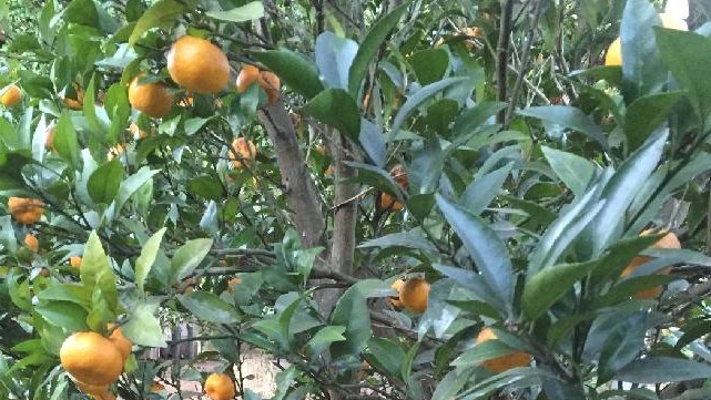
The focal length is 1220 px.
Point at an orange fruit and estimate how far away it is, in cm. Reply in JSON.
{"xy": [643, 259], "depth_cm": 98.4}
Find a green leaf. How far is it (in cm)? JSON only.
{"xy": [483, 250], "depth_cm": 94.9}
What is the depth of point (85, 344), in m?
1.136
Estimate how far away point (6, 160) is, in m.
1.358
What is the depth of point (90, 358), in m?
1.128
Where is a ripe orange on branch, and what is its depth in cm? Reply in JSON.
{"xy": [91, 358], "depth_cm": 112.9}
